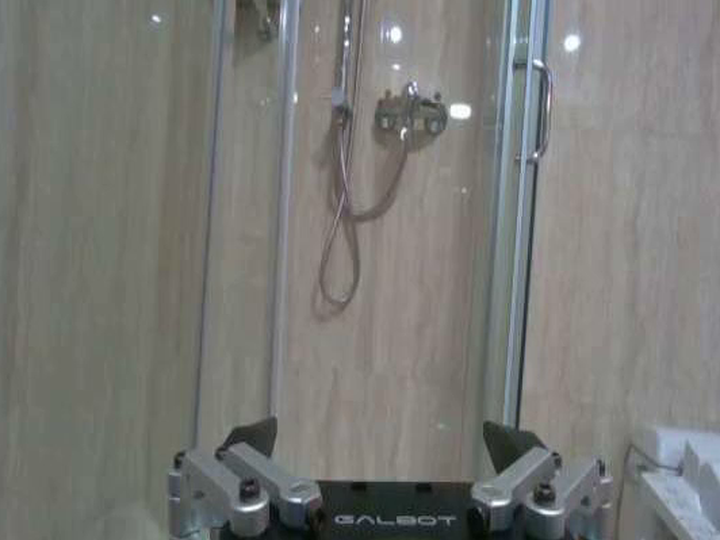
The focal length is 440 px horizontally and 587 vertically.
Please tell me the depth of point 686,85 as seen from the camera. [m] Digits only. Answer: 1.260
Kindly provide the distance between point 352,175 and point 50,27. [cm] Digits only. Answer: 84.1
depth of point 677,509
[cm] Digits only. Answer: 91.4
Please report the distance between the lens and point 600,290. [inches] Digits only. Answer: 49.5
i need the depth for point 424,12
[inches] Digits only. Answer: 53.0
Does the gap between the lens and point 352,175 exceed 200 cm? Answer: no
